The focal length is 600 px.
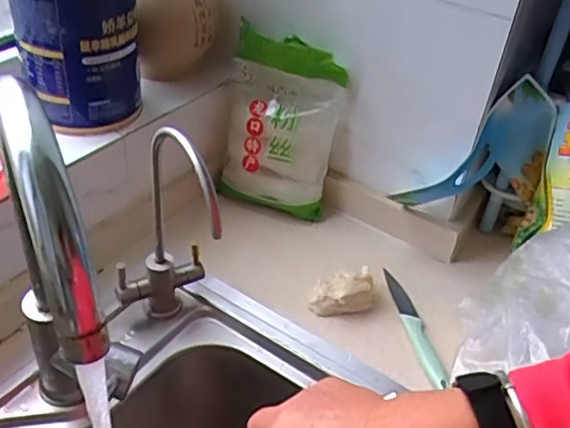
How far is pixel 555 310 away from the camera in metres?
0.52

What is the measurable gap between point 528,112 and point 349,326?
1.025ft

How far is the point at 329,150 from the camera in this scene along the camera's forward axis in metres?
0.77

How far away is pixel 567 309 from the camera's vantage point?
514 millimetres

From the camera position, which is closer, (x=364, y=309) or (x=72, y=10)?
(x=72, y=10)

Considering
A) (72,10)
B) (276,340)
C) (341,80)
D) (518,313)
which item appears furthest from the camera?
(341,80)

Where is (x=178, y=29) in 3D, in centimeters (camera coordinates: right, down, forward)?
(-13.0, -22.4, 73.2)

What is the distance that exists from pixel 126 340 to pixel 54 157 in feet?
1.23

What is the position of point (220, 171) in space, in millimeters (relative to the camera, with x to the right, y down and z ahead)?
(-86, -56, 797)

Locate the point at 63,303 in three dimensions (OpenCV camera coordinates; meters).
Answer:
(-0.105, 0.042, 0.286)

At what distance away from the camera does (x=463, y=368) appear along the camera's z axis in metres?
0.54

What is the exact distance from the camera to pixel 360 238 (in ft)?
2.57

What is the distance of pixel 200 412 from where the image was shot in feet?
2.25

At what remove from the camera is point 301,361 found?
0.62 metres

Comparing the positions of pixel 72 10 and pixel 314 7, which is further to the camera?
pixel 314 7

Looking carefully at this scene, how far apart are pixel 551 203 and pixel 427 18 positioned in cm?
24.2

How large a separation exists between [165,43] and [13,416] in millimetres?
455

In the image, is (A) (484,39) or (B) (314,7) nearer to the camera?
(A) (484,39)

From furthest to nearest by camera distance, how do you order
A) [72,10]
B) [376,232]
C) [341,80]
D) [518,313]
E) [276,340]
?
[376,232] → [341,80] → [276,340] → [72,10] → [518,313]

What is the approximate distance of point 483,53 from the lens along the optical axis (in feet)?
2.27

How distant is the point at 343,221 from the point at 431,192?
0.13 meters

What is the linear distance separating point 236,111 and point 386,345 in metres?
0.35

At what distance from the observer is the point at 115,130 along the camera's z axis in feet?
2.20
